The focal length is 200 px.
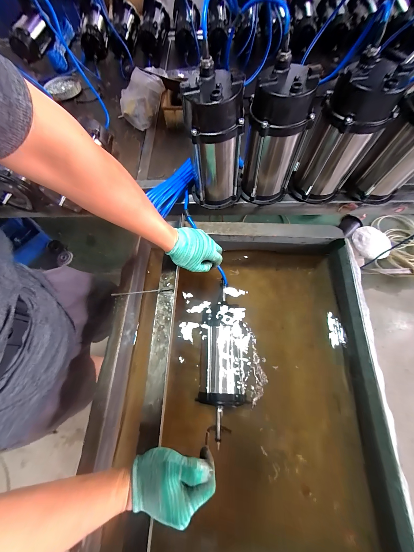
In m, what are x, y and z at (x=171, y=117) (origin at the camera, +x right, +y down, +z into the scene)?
(-0.117, -0.527, 0.659)

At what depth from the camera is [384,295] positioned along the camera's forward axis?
1.184 metres

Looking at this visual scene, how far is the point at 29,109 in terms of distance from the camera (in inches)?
7.57

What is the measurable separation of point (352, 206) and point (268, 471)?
0.728 meters

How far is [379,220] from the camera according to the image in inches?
52.50

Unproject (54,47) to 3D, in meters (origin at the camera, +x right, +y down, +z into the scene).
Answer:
(-0.659, -0.985, 0.855)

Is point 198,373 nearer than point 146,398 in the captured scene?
No

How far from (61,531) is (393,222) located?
6.307 feet

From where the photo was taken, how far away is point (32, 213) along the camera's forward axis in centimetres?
60.4

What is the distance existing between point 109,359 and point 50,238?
1.374m

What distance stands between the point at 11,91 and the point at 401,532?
0.794 meters

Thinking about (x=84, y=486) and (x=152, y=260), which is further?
(x=152, y=260)

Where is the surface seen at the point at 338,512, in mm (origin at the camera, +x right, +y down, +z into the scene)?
(292, 524, 440)

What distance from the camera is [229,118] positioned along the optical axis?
35.5cm

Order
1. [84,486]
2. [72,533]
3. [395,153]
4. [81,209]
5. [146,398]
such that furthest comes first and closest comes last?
[81,209] > [395,153] > [146,398] > [84,486] > [72,533]

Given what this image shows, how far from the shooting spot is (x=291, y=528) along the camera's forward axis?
0.417 m

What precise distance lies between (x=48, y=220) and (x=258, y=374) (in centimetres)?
165.8

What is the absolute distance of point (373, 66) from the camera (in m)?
0.351

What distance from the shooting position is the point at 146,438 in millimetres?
370

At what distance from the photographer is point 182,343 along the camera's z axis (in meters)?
0.532

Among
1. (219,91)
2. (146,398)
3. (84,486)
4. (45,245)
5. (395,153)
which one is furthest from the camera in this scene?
(45,245)

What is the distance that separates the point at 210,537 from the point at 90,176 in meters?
0.708

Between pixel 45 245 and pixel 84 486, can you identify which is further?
pixel 45 245
